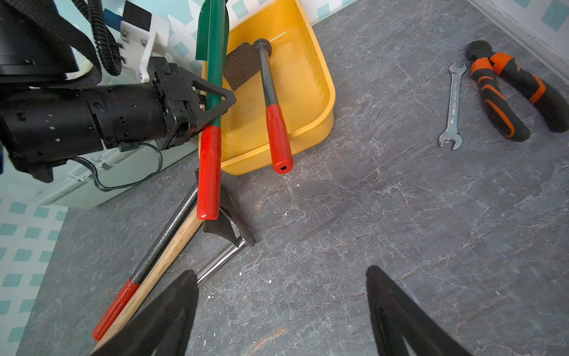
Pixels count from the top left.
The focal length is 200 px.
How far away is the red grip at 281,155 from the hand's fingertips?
162 mm.
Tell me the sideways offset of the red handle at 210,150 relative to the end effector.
87 mm left.
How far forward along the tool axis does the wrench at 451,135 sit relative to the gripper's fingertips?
196 mm.
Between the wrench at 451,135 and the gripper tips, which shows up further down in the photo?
The gripper tips.
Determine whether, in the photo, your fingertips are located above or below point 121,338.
Above.
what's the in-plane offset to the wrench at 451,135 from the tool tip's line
227 mm right; 10 mm up.
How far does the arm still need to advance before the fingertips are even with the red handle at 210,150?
166 mm.
